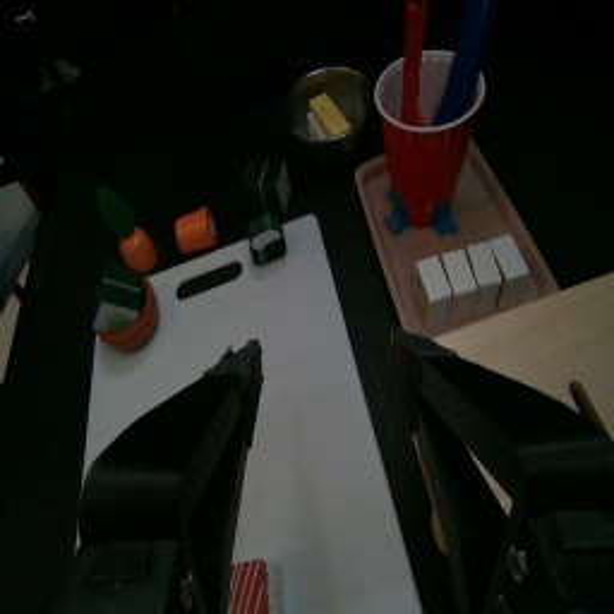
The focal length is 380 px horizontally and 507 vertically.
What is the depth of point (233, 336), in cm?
40.3
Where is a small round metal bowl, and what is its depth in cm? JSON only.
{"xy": [353, 94], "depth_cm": 50.8}
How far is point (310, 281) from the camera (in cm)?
42.0
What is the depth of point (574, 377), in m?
0.23
